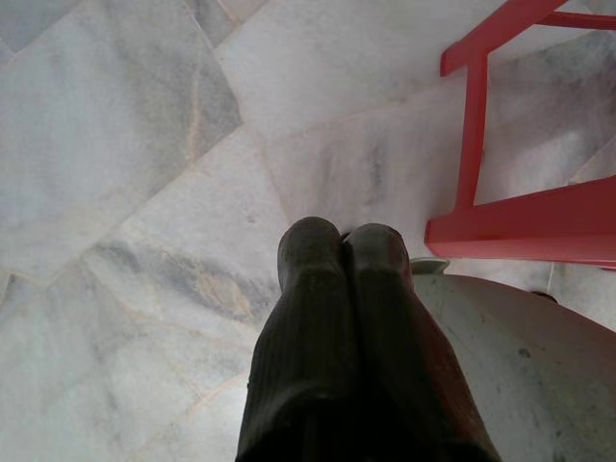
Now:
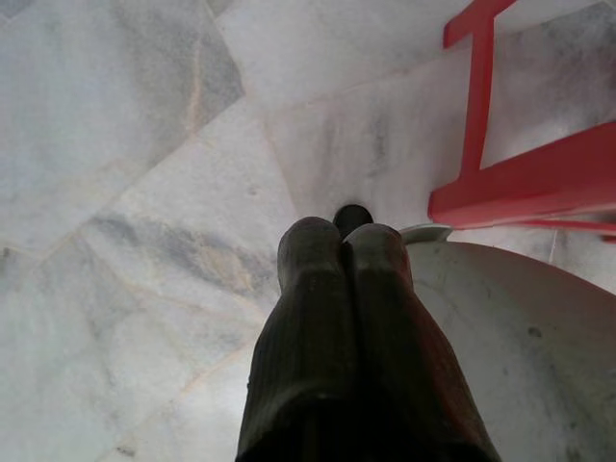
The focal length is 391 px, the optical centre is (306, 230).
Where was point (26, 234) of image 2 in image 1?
[31, 260]
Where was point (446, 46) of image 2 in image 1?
[443, 74]
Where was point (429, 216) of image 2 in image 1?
[426, 244]
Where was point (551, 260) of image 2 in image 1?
[548, 287]
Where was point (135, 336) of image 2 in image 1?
[137, 360]
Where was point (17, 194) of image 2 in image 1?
[23, 222]
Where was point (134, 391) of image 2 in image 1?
[136, 414]
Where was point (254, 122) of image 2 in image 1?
[252, 151]
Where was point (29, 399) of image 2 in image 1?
[35, 421]
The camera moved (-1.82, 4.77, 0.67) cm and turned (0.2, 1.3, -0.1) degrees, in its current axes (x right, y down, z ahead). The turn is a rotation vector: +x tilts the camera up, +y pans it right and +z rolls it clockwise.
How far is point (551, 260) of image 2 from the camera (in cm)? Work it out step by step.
Match in image 1: (548, 287)
Lens distortion: small
Without the rotation = (548, 287) rotated by (-0.2, -1.3, 0.1) degrees = (536, 288)
Disparity in y = 288 − 260 = 28 px
Pixels from centre = 288 − 230 = 58 px
Depth = (focal length × move down − pixels from centre × move ahead) / disparity = (391 × 4.77 − 58 × 0.67) / 28 = (1865.07 − 38.86) / 28 = 1826.21 / 28 = 65.2 cm
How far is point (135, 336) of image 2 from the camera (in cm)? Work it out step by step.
Match in image 1: (137, 360)
Lens distortion: small
Without the rotation = (137, 360) rotated by (-0.2, -1.3, 0.1) degrees = (126, 363)
Disparity in y = 363 − 336 = 27 px
Pixels from centre = 363 − 230 = 133 px
Depth = (focal length × move down − pixels from centre × move ahead) / disparity = (391 × 4.77 − 133 × 0.67) / 27 = (1865.07 − 89.11) / 27 = 1775.96 / 27 = 65.8 cm
